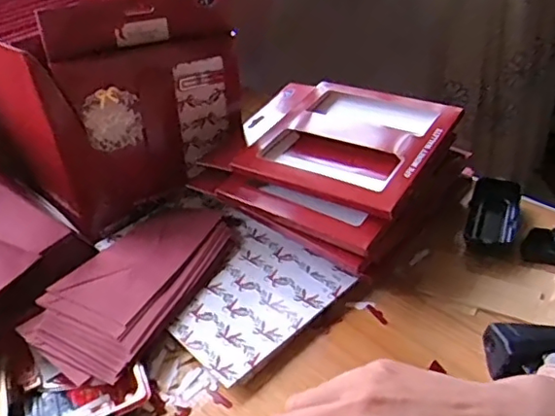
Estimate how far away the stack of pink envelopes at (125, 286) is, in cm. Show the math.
Edge pixels: (216, 211), (66, 378)
Actual size ≈ 22.4 cm
Size in pixels = √((216 − 66)² + (378 − 211)²) = 224 px
Focal length ≈ 580 px
Depth = focal length × actual size ÷ size in pixels = 580 × 22.4 ÷ 224 = 58.0 cm
